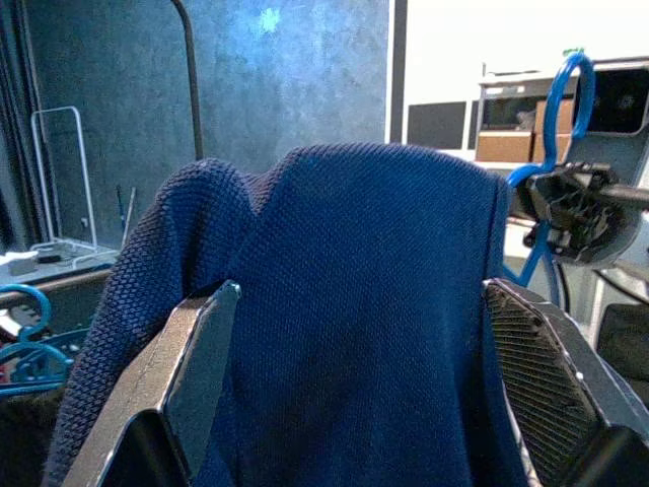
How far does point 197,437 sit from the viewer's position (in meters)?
0.074

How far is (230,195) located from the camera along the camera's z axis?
106mm

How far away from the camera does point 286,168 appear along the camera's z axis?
0.118 metres

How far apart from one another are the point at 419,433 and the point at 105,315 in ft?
0.304

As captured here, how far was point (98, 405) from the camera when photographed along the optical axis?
0.082 meters

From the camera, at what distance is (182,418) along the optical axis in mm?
69

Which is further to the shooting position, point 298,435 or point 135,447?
point 298,435

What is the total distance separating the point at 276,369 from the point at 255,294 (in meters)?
0.023

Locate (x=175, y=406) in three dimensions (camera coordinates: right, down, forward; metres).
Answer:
(-0.025, 0.027, 0.067)

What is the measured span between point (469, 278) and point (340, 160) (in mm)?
63

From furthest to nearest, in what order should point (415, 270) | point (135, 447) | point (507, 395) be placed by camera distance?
point (415, 270)
point (507, 395)
point (135, 447)

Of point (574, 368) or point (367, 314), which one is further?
point (367, 314)

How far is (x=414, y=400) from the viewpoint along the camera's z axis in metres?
0.122

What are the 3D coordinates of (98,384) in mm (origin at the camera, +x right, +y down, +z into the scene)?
(-47, 29, 83)

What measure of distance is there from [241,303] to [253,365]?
0.71 inches

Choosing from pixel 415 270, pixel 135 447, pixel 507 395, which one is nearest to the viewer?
pixel 135 447

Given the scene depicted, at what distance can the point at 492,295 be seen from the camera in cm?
10.9

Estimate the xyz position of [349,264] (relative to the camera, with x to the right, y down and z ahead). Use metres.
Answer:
(0.006, 0.007, 0.123)

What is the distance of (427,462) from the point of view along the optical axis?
124mm

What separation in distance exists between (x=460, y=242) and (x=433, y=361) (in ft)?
0.136

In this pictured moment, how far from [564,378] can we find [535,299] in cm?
2.2

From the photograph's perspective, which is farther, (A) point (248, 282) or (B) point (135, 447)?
(A) point (248, 282)

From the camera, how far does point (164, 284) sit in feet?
0.300
